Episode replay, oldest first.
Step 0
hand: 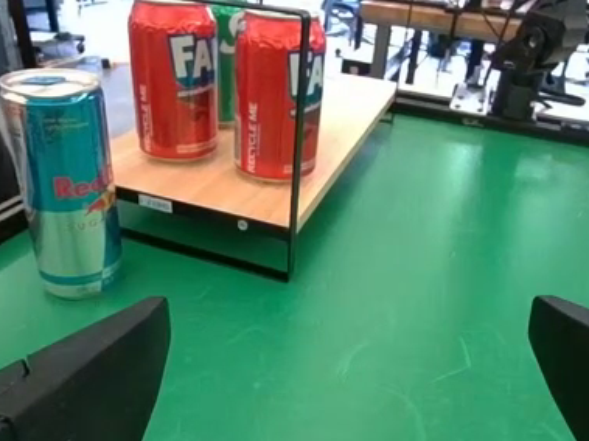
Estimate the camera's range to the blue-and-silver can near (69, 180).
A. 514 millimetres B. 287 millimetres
B
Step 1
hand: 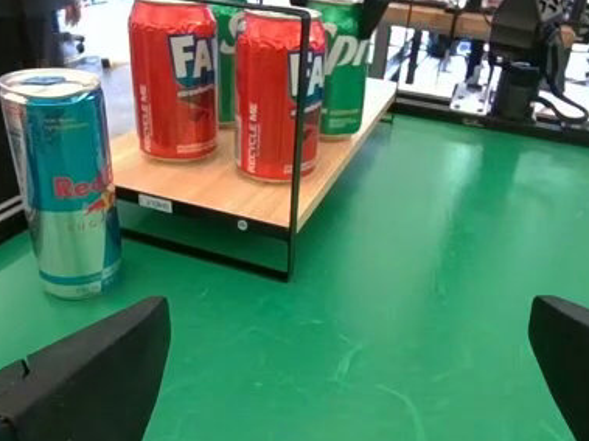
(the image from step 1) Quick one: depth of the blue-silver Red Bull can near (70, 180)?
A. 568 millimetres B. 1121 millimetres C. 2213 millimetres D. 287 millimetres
D
